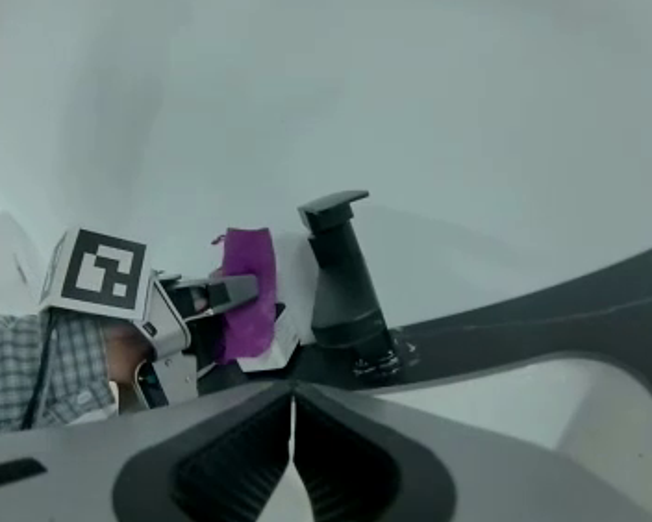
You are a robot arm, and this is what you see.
Input: Along the viewing direction, how far away is pixel (517, 69)? (Unit: inches)
Output: Approximately 9.1 in.
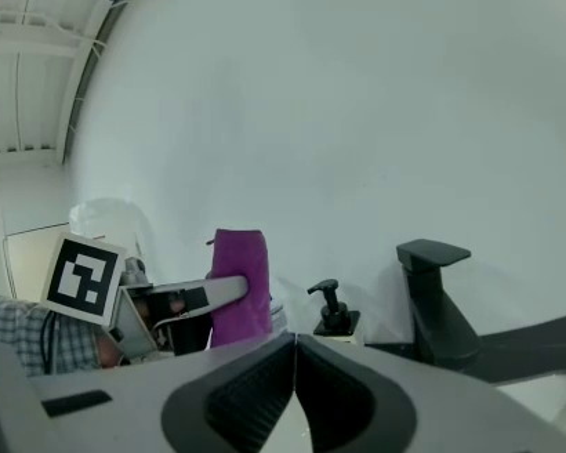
Input: Along the viewing direction, how far away is pixel (134, 294)? (Unit: inches)
Output: Approximately 5.8 in.
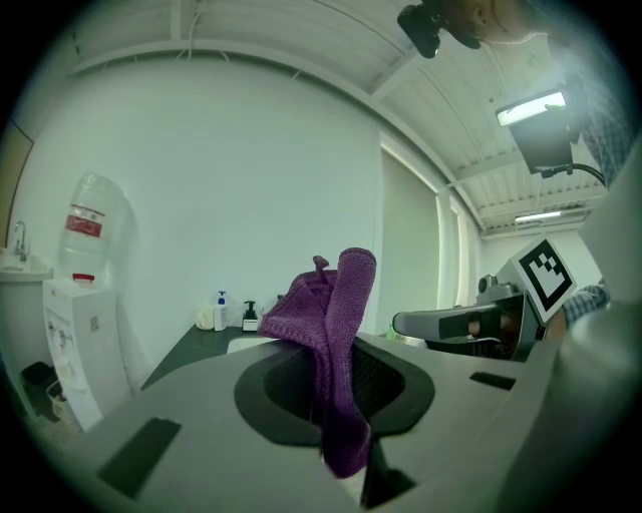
Input: Along the viewing direction, how far away is pixel (296, 181)? (Unit: inches)
Output: Approximately 33.9 in.
